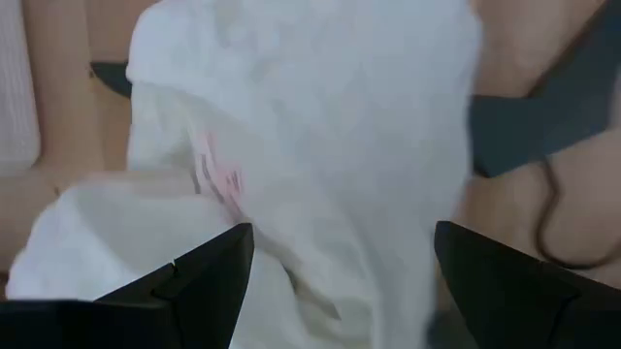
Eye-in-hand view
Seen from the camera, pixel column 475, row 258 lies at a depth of 0.082 meters.
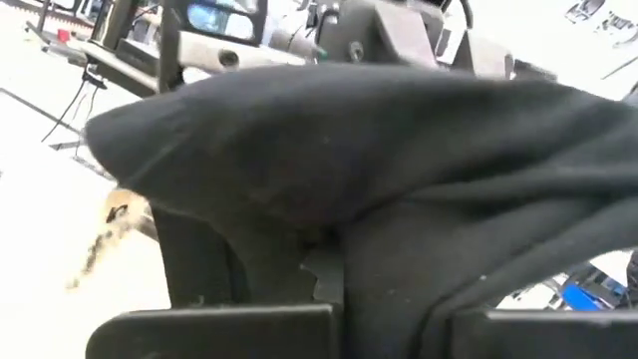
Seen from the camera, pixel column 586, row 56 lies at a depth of 3.326 meters.
